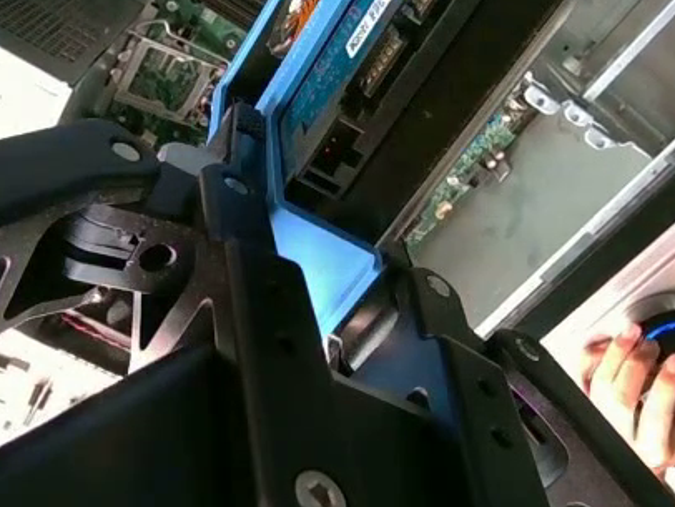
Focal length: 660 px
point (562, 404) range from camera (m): 0.116
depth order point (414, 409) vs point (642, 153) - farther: point (642, 153)
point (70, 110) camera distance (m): 0.309
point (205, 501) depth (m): 0.067
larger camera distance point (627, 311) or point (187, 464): point (627, 311)
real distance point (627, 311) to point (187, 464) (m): 0.550
